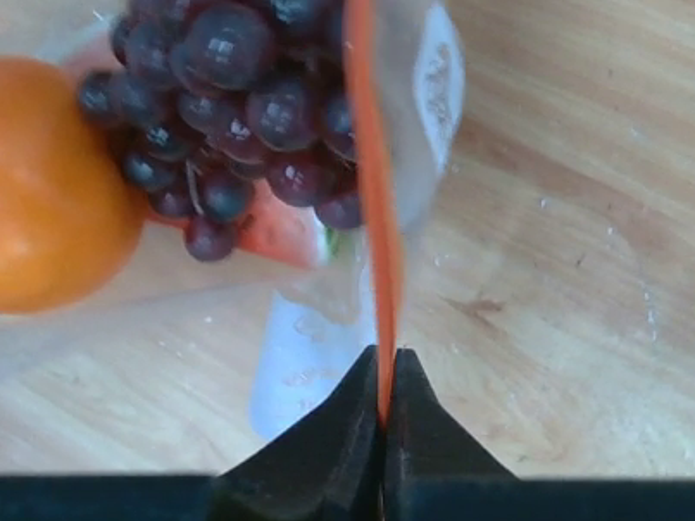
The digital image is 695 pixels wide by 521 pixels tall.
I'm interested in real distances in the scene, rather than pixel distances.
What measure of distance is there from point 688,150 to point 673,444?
0.118 m

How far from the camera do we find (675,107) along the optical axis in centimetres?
25.8

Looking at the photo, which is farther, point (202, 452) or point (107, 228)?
point (202, 452)

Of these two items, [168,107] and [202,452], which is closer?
[168,107]

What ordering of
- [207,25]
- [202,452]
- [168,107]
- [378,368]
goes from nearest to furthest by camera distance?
[378,368] → [207,25] → [168,107] → [202,452]

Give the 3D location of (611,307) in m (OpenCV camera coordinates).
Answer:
(0.108, 0.019, 0.264)

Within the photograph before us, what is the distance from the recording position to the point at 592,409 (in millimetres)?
265

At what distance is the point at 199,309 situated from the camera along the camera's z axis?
12.35 inches

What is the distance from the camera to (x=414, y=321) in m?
0.287

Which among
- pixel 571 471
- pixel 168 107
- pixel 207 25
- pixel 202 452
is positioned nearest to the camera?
pixel 207 25

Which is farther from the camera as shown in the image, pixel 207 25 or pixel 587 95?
pixel 587 95

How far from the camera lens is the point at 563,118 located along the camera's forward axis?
0.271m

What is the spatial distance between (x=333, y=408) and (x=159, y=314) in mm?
229

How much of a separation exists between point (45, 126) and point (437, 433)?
170 millimetres

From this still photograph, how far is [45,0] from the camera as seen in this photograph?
1.117ft

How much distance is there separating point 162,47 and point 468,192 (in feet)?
0.452

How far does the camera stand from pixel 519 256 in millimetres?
274

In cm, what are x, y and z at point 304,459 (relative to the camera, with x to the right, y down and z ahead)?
(-0.5, 2.5, 8.6)

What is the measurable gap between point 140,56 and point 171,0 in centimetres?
1.8

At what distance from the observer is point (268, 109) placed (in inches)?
7.27

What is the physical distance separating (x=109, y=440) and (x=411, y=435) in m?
0.269

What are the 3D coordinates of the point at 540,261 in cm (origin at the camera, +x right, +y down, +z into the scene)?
(8.0, 0.0, 27.2)

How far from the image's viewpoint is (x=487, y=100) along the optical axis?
0.279 metres
